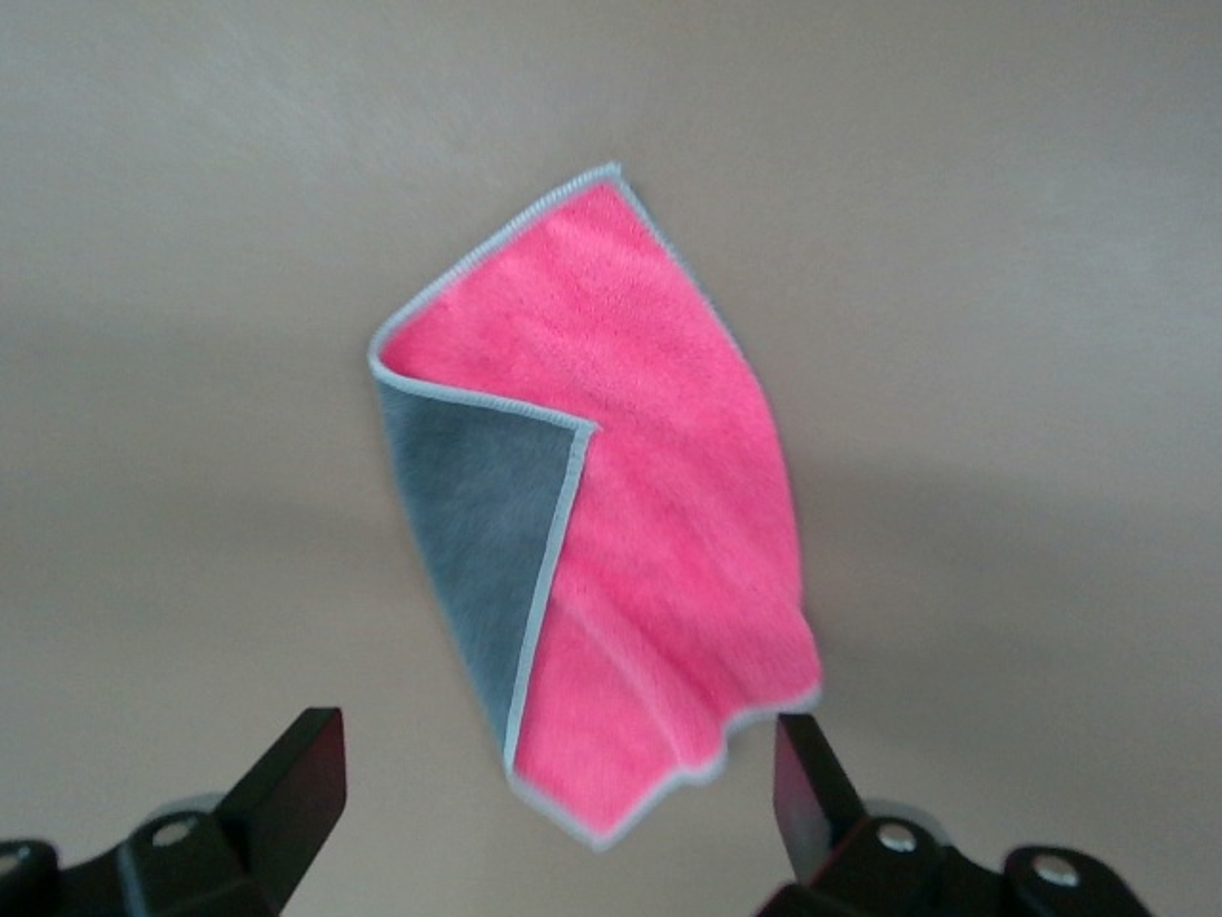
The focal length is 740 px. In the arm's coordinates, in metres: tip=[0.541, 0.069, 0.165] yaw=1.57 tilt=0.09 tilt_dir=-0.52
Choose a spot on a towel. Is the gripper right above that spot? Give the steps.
Towel: at (587, 463)
Spot straight below the gripper: (603, 527)
Error right in the picture ≈ -0.007 m
Error up in the picture ≈ 0.028 m
Picture right, in the arm's axes = (cos(yaw), sin(yaw)) = (cos(1.57), sin(1.57)) = (0.001, 1.000)
Picture up, in the arm's axes = (-sin(yaw), cos(yaw)) = (-1.000, 0.001)
Move = error right × picture right + error up × picture up = -0.007 × (0.001, 1.000) + 0.028 × (-1.000, 0.001) = (-0.028, -0.007) m
Goal = tip + move = (0.541, 0.069) + (-0.028, -0.007) = (0.513, 0.062) m
Distance to move = √((-0.028)² + (-0.007)²) = 0.029 m
Lined up (within 0.02 m)? 0.029 ≥ 0.02, so no
